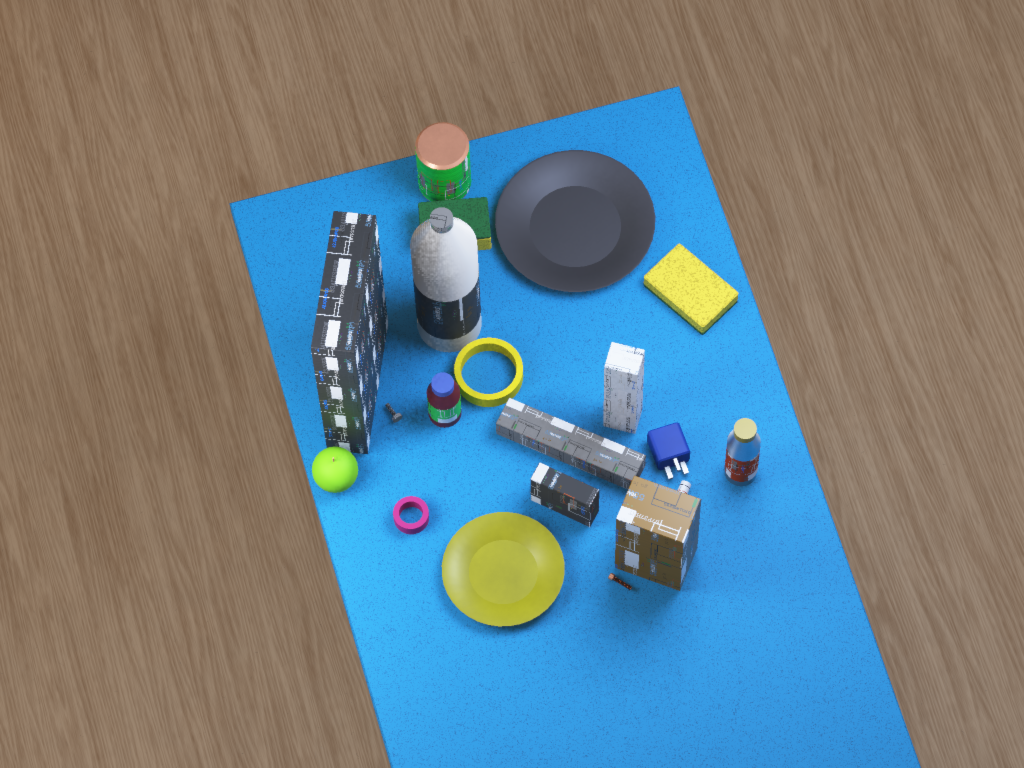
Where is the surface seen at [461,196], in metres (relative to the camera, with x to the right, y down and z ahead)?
(-0.070, -0.260, 4.892)

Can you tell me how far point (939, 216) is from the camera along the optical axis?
566.1cm

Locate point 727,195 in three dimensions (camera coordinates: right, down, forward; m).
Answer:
(0.347, -0.304, 5.684)

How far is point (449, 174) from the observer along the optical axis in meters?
4.818

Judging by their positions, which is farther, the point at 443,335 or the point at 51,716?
the point at 51,716

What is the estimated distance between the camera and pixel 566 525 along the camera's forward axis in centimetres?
469.4

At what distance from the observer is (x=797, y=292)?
5608 millimetres

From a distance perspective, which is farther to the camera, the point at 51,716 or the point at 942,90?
the point at 942,90

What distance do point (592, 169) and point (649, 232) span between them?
0.423ft

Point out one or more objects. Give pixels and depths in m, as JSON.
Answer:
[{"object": "bottle", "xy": [742, 453], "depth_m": 4.621}, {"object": "box", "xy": [657, 533], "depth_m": 4.506}]

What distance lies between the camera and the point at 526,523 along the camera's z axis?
4.681 metres

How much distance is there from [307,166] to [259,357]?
0.349 metres

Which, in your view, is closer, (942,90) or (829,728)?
(829,728)

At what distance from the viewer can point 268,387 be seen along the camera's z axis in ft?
18.221

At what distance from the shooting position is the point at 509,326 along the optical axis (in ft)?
15.811

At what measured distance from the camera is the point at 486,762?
455.5cm

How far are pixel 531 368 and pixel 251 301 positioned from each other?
943 millimetres

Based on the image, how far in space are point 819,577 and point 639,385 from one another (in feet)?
1.143
